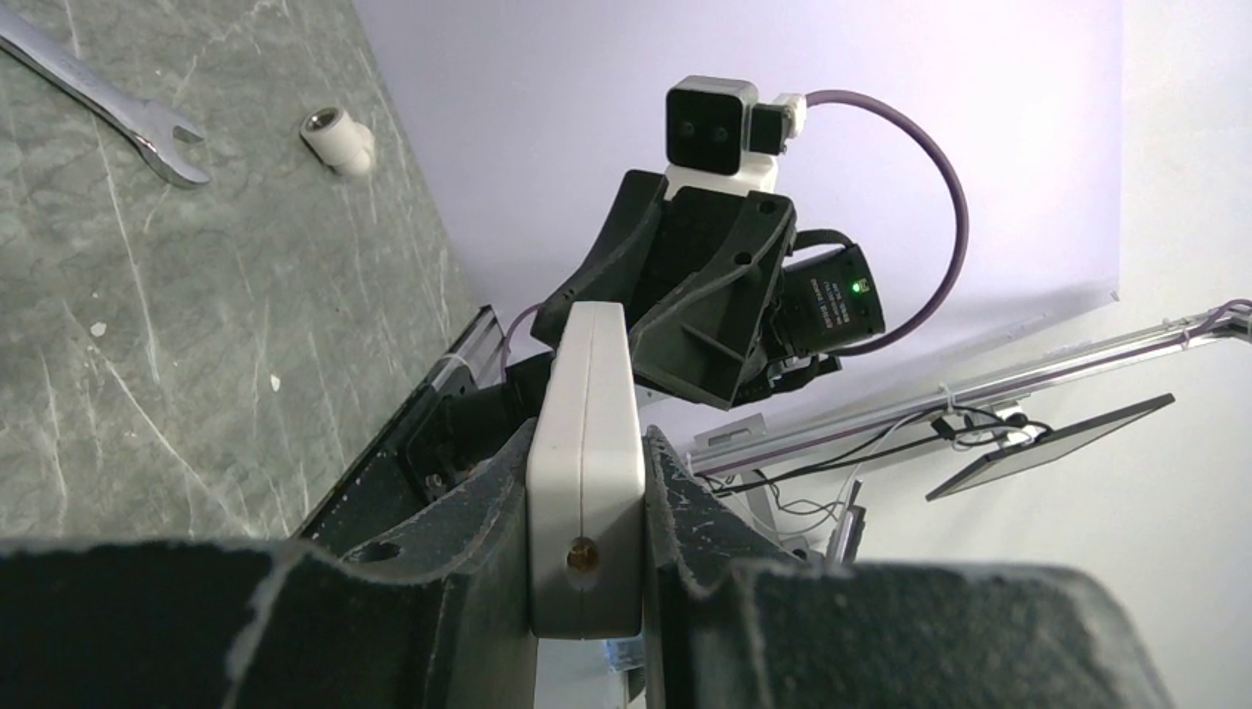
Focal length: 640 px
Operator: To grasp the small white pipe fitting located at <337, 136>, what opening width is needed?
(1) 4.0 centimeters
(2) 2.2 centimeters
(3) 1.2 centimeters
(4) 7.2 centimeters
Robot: 1
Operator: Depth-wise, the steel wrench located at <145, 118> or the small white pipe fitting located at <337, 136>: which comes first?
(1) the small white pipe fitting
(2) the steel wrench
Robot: 2
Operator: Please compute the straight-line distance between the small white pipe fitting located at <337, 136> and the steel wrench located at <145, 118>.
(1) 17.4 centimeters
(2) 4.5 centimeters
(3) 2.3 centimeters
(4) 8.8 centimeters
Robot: 1
